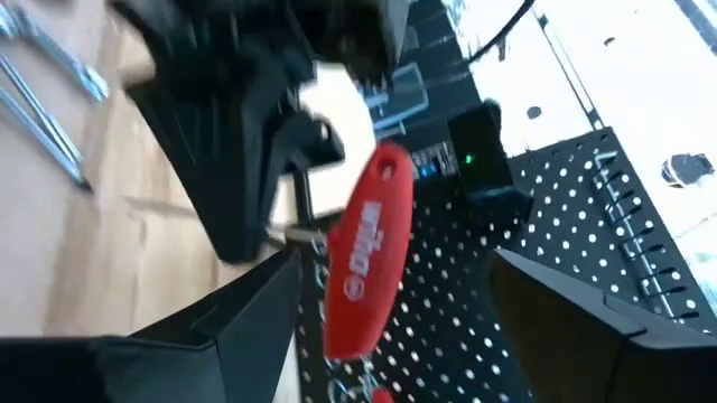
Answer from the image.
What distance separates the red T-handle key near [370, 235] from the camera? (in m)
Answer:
Around 0.120 meters
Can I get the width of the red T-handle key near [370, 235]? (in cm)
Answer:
Around 2.6 centimeters
